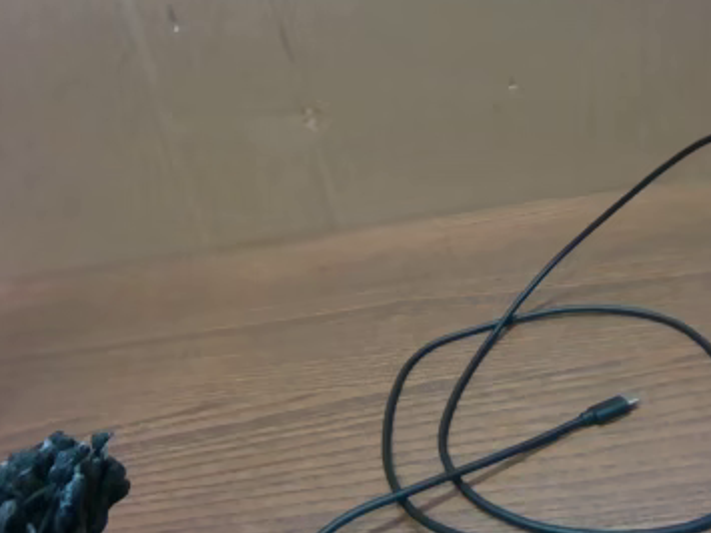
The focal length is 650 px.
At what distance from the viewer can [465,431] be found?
36.6 centimetres

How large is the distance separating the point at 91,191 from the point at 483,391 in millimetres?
489

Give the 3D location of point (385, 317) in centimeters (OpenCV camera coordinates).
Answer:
(2.4, 3.8, 49.3)

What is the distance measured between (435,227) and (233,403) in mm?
261

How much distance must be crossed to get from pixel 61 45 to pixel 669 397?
60.2 cm

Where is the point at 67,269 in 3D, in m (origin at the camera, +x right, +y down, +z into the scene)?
(-0.315, 0.002, 0.752)

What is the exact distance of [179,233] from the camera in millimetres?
702

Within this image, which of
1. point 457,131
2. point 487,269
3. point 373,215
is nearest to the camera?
point 487,269

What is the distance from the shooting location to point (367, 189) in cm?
64.1

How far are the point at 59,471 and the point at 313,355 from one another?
0.387 m

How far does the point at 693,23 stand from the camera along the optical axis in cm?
51.6

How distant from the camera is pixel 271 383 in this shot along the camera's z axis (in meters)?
0.458

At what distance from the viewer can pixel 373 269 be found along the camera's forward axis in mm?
569

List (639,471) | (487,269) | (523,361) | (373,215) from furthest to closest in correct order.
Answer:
(373,215), (487,269), (523,361), (639,471)

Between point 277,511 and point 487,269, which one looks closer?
point 277,511

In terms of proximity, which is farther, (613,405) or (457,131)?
(457,131)

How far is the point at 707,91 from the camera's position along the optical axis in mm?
538

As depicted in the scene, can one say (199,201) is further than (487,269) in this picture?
Yes

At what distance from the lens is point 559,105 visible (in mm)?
568

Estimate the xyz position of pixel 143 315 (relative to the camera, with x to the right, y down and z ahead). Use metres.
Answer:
(-0.186, 0.043, 0.602)

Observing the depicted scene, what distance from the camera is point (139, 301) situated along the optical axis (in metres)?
0.631

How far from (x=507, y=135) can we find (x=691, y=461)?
1.175 feet

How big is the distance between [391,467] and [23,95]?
537 millimetres
